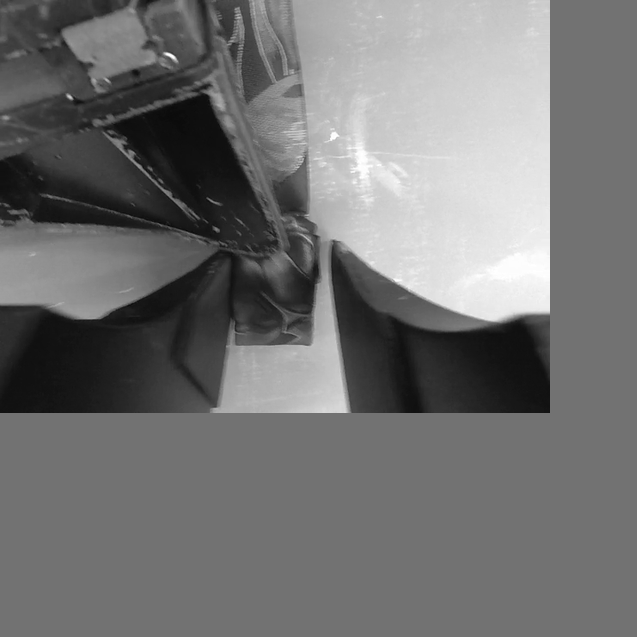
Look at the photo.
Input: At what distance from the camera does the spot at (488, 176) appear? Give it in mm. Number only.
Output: 157
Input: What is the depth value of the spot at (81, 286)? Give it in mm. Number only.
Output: 150
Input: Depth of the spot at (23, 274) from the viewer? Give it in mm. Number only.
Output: 146
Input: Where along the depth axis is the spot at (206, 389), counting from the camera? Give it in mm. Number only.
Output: 96
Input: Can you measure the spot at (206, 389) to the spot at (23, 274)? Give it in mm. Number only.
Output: 107
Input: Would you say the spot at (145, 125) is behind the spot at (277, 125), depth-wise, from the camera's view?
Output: no
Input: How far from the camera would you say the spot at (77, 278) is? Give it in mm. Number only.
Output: 149
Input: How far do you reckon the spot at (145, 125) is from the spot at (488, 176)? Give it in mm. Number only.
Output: 154
